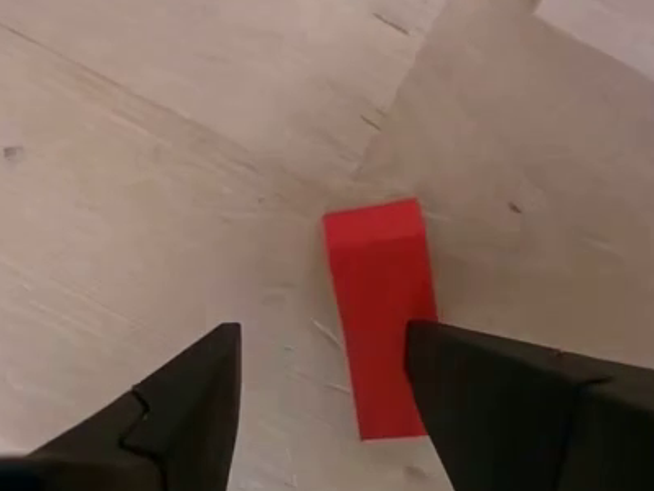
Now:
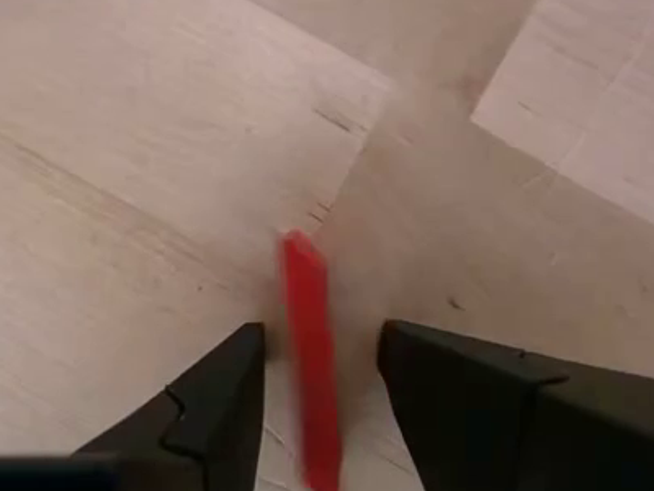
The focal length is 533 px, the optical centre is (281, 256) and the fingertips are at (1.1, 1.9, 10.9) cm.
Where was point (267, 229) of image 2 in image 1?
[323, 136]
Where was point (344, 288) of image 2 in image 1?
[401, 193]
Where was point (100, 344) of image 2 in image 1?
[166, 257]
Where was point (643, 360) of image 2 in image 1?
out of view
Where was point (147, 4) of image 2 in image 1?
out of view
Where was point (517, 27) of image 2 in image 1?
out of view
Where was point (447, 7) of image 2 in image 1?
out of view
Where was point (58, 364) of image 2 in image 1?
[128, 277]
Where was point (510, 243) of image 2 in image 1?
[575, 142]
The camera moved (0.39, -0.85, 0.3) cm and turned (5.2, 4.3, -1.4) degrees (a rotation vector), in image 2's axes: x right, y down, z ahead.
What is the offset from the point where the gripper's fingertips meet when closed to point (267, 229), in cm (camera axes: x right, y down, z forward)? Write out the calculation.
Match in image 1: (323, 136)
Lens distortion: small
Corrected for the turn = (323, 136) rotated by (-5.2, -4.3, 1.4) degrees = (285, 187)
Shift in y = 187 − 229 = -42 px
Pixels from centre = 187 − 256 = -69 px
Depth = (focal length × move down − pixels from centre × move ahead) / shift = (533 × (-0.85) − (-69) × 0.3) / (-42) = (-453.05 − (-20.7)) / (-42) = -432.35 / (-42) = 10.3 cm
Right of the camera = (x − centre x) × depth / focal length = (267 − 281) × 10.3 / 533 = -0.3 cm
Down from the camera = (y − centre y) × depth / focal length = (229 − 256) × 10.3 / 533 = -0.5 cm
From the fingertips = (right, down, depth) − fingertips = (-0.3, -0.5, 10.3) − (1.1, 1.9, 10.9) = (-1.4, -2.4, -0.6) cm
Between the fingers? no
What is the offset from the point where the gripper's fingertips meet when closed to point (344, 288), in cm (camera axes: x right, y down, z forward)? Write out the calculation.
Match in image 1: (401, 193)
Lens distortion: small
Corrected for the turn = (401, 193) rotated by (-5.2, -4.3, 1.4) degrees = (360, 245)
Shift in y = 245 − 288 = -43 px
Pixels from centre = 245 − 256 = -11 px
Depth = (focal length × move down − pixels from centre × move ahead) / shift = (533 × (-0.85) − (-11) × 0.3) / (-43) = (-453.05 − (-3.3)) / (-43) = -449.75 / (-43) = 10.5 cm
Right of the camera = (x − centre x) × depth / focal length = (344 − 281) × 10.5 / 533 = 1.2 cm
Down from the camera = (y − centre y) × depth / focal length = (288 − 256) × 10.5 / 533 = 0.6 cm
From the fingertips = (right, down, depth) − fingertips = (1.2, 0.6, 10.5) − (1.1, 1.9, 10.9) = (0.1, -1.3, -0.4) cm
Between the fingers? maybe
